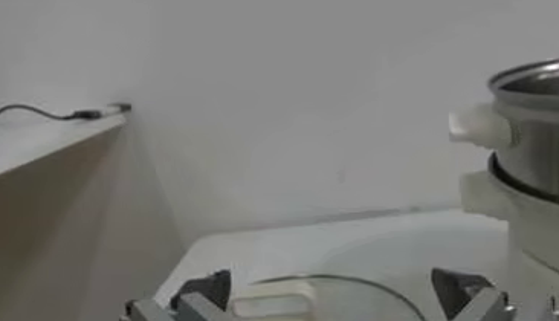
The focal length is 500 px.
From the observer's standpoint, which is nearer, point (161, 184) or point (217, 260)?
point (217, 260)

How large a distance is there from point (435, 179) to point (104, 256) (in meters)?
0.548

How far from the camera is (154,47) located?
748 mm

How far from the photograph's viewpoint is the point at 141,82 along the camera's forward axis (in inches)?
30.08

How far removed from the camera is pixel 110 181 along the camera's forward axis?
81.1cm

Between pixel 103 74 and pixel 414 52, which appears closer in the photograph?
pixel 414 52

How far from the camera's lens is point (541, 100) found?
1.039 feet

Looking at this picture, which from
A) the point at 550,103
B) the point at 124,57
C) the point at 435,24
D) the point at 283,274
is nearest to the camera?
the point at 550,103

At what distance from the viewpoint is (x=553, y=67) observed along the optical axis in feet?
1.543

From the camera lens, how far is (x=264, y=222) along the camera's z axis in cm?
78.8

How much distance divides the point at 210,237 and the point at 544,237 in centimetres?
52.8

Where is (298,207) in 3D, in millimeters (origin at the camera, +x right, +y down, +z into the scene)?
(30, 72, 775)

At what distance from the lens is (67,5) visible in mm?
755

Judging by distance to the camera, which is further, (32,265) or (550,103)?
(32,265)

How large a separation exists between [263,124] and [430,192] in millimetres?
267

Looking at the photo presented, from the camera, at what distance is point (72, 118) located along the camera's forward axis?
72.9 cm

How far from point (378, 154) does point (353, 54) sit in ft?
0.494

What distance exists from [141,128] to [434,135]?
1.446 feet

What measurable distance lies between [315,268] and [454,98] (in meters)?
0.309

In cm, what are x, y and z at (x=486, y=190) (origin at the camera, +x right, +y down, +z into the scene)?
(16.8, 2.4, 39.8)

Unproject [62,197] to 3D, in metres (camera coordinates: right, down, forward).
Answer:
(-0.352, 0.061, 0.830)

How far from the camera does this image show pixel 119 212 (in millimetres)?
821

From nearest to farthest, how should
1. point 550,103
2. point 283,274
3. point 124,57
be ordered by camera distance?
point 550,103 < point 283,274 < point 124,57
